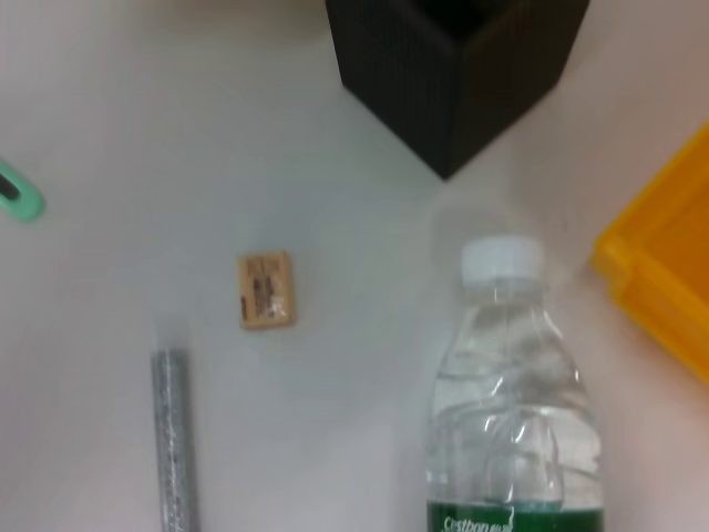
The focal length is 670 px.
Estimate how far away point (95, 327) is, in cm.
29.7
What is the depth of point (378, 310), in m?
0.286
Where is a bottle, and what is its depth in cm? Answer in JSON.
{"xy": [515, 388], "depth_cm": 22.3}
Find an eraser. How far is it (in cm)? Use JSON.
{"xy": [267, 288], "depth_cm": 28.3}
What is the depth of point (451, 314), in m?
0.282
